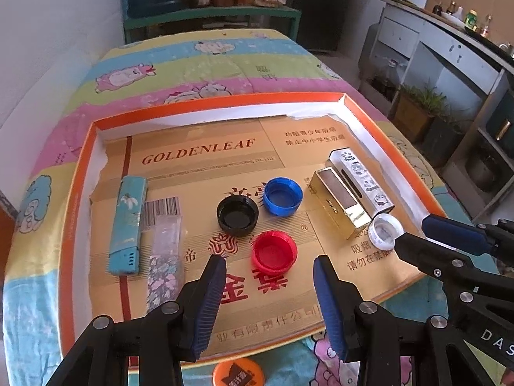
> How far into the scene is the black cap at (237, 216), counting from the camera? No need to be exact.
approx. 18 centimetres
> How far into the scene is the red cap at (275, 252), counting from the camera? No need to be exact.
approx. 17 centimetres
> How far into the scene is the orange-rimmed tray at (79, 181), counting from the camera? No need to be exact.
approx. 16 centimetres
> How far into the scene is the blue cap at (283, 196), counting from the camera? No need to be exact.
approx. 20 centimetres
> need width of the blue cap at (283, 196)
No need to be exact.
approx. 3 centimetres
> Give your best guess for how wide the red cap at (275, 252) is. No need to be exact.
approx. 3 centimetres
